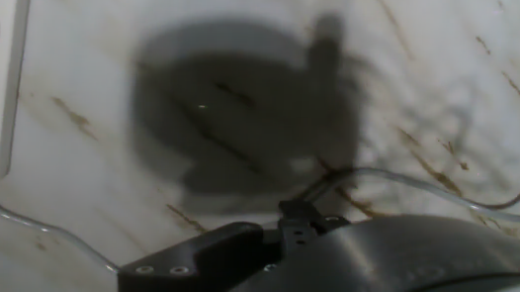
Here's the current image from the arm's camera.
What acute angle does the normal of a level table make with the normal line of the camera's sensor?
around 23 deg
